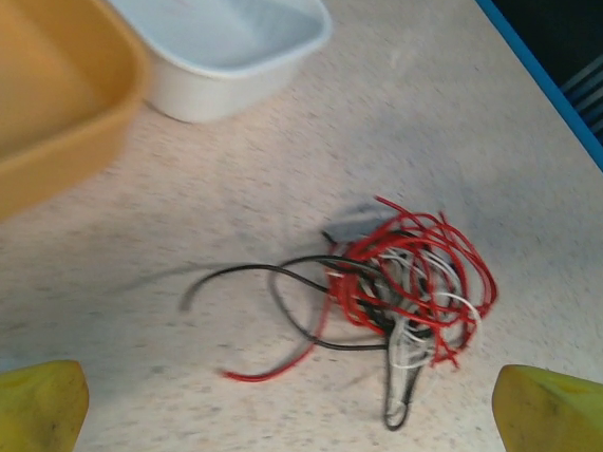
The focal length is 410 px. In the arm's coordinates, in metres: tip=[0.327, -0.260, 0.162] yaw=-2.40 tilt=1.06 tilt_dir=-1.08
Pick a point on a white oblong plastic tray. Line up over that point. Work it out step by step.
White oblong plastic tray: pixel (230, 42)
Going straight down, the gripper lands at: (175, 435)
Error right in the picture ~ 0.002 m
Error up in the picture ~ 0.307 m
Picture right, in the arm's axes = (cos(yaw), sin(yaw)) = (cos(-2.40), sin(-2.40)) = (-0.737, -0.675)
Picture up, in the arm's axes = (-sin(yaw), cos(yaw)) = (0.675, -0.737)
Move = error right * picture right + error up * picture up = 0.002 * (-0.737, -0.675) + 0.307 * (0.675, -0.737) = (0.206, -0.228) m
Target = tip + move = (0.327, -0.260) + (0.206, -0.228) = (0.533, -0.488) m
Distance to move = sqrt(0.206**2 + (-0.228)**2) = 0.307 m
Lined up already (within 0.02 m)? 0.307 >= 0.02, so no
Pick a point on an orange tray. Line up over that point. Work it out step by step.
Orange tray: pixel (46, 69)
Going straight down, the gripper lands at: (175, 435)
Error right in the picture ~ -0.119 m
Error up in the picture ~ 0.217 m
Picture right, in the arm's axes = (cos(yaw), sin(yaw)) = (cos(-2.40), sin(-2.40)) = (-0.737, -0.675)
Picture up, in the arm's axes = (-sin(yaw), cos(yaw)) = (0.675, -0.737)
Move = error right * picture right + error up * picture up = -0.119 * (-0.737, -0.675) + 0.217 * (0.675, -0.737) = (0.234, -0.080) m
Target = tip + move = (0.327, -0.260) + (0.234, -0.080) = (0.561, -0.340) m
Distance to move = sqrt(0.234**2 + (-0.080)**2) = 0.247 m
Lined up already (within 0.02 m)? 0.247 >= 0.02, so no
